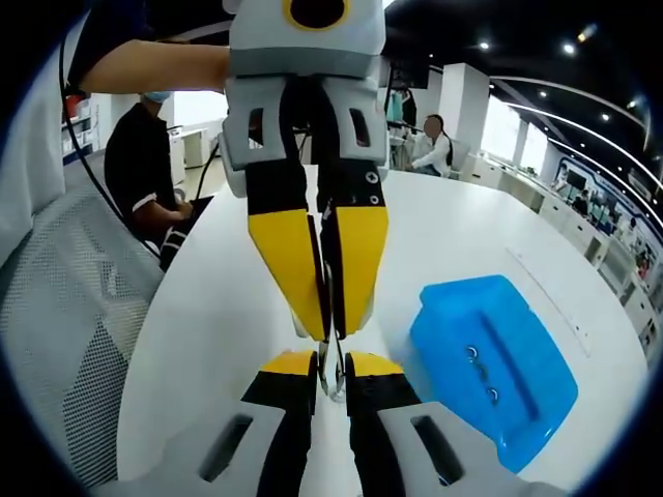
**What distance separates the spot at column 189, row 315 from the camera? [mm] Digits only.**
176

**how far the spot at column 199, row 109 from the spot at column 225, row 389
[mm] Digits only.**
4809

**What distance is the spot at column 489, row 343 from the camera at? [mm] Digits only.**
173

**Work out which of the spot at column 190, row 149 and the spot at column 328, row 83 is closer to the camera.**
spot at column 328, row 83

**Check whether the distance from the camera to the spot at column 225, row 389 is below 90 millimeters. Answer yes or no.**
no

